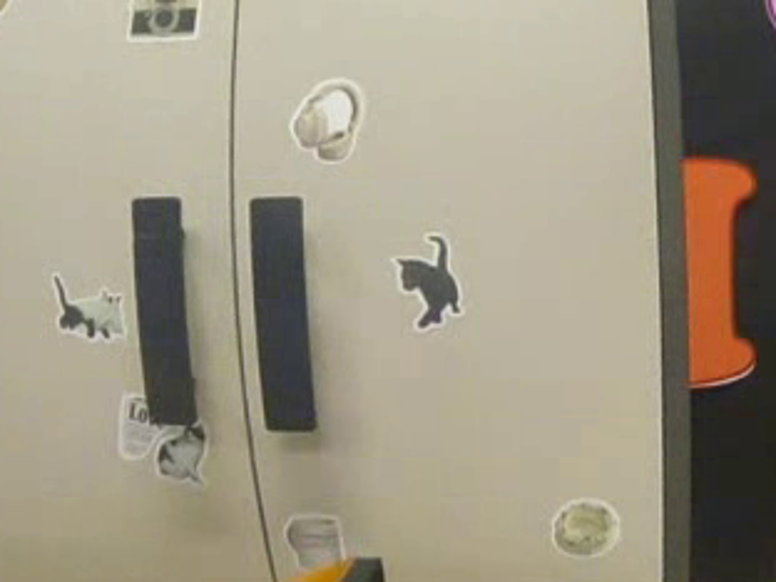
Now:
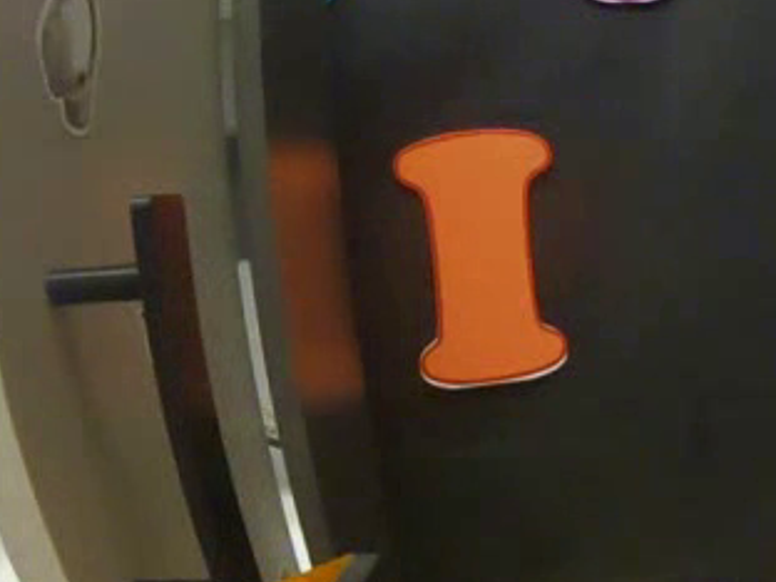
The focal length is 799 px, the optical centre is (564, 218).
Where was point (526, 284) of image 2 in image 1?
[727, 298]
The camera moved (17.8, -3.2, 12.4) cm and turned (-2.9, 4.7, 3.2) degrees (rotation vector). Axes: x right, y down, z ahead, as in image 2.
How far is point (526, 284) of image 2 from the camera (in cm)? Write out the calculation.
In image 1: (727, 298)
Lens distortion: too large to triangulate
Estimated depth ≈ 91.2 cm
